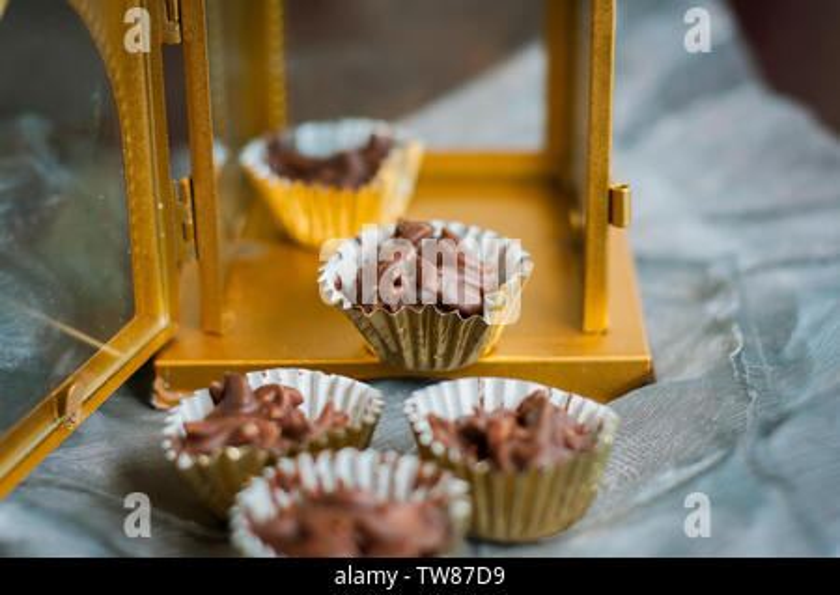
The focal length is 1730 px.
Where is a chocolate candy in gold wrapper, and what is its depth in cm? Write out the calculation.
Position in the image: (252, 456)
Endpoints: (170, 459), (378, 392)
Apparent span = sqrt((378 - 170)^2 + (459 - 392)^2) = 219 px
Real span ≈ 4.3 cm
Depth = focal length * real span / apparent span = 1730 * 4.3 / 219 = 34.0 cm
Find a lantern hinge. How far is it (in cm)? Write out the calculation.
Position in the image: (185, 221)
Endpoints: (182, 178), (187, 262)
Apparent span = sqrt((187 - 182)^2 + (262 - 178)^2) = 84 px
Real span ≈ 1.9 cm
Depth = focal length * real span / apparent span = 1730 * 1.9 / 84 = 39.1 cm
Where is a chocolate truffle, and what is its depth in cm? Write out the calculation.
Position in the image: (355, 526)
Endpoints: (251, 526), (448, 526)
Apparent span = 448 - 251 = 197 px
Real span ≈ 3.5 cm
Depth = focal length * real span / apparent span = 1730 * 3.5 / 197 = 30.7 cm
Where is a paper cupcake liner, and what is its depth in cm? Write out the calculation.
Position in the image: (348, 476)
Endpoints: (236, 498), (463, 482)
Apparent span = sqrt((463 - 236)^2 + (498 - 482)^2) = 228 px
Real span ≈ 4.3 cm
Depth = focal length * real span / apparent span = 1730 * 4.3 / 228 = 32.6 cm
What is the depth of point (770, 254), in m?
0.465
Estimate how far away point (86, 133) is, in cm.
36.6
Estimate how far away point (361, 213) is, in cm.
45.2
